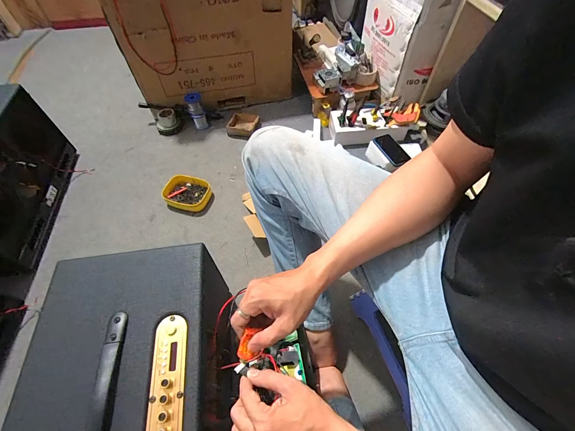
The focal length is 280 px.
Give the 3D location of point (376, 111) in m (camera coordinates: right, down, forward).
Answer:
(0.338, -0.392, 1.058)

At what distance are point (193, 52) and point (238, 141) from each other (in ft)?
1.125

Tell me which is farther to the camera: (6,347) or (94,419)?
(6,347)

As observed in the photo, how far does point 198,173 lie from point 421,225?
2.758 ft

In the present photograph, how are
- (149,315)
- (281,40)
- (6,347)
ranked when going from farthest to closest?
(281,40) → (6,347) → (149,315)

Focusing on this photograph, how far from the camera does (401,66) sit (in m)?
1.000

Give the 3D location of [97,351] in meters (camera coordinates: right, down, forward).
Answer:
(-0.297, 0.214, 0.439)

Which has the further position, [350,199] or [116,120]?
[116,120]

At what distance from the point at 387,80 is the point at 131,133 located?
1.071 meters

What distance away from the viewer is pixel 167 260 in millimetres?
527

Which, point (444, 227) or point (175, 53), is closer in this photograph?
point (444, 227)

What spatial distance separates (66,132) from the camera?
1.076 m

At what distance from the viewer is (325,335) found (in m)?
0.606

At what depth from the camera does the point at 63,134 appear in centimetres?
104.0

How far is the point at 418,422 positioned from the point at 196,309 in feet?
1.152

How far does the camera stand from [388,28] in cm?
100.0

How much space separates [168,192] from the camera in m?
0.962

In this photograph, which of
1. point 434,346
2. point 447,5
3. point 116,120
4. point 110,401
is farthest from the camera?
point 116,120

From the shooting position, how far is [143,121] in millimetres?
1182

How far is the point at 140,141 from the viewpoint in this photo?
112.0 cm

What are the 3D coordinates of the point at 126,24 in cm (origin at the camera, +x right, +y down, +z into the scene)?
(-52.2, -62.3, 91.1)

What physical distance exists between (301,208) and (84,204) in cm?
85.1

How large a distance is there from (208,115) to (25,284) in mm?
832
